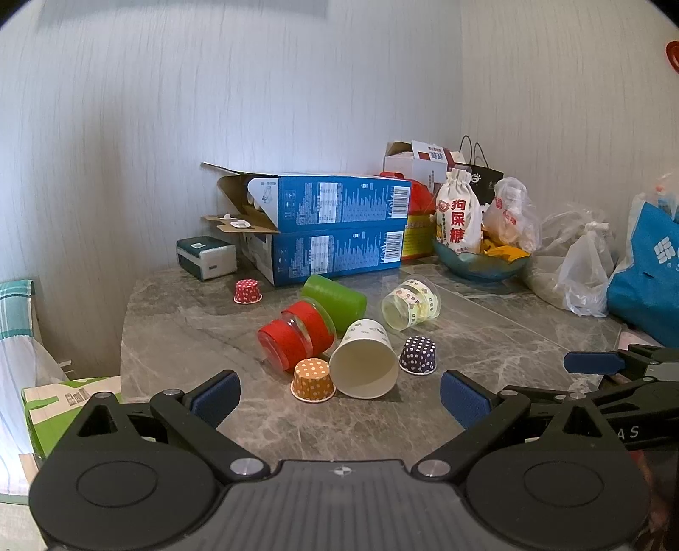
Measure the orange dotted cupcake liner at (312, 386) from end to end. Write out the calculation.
Real size ≈ 4.7 cm
Opposite edges: (304, 360), (317, 402)
Apparent size = √((317 - 304)² + (402 - 360)²) = 44 px
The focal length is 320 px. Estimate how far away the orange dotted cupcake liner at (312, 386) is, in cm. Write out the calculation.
Depth = focal length · real size / apparent size = 320 · 4.7 / 44 = 34.2 cm
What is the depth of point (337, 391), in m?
0.337
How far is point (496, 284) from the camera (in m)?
0.670
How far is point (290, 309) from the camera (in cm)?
37.0
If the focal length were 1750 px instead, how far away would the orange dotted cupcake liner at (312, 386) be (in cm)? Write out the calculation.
Depth = focal length · real size / apparent size = 1750 · 4.7 / 44 = 186.9 cm
